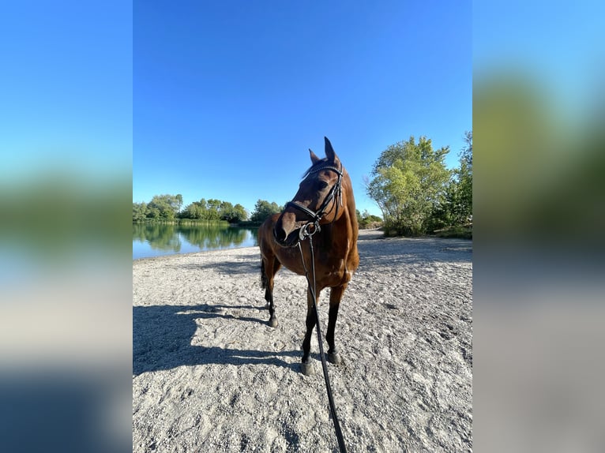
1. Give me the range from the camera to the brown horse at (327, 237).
Roughly 2.36m
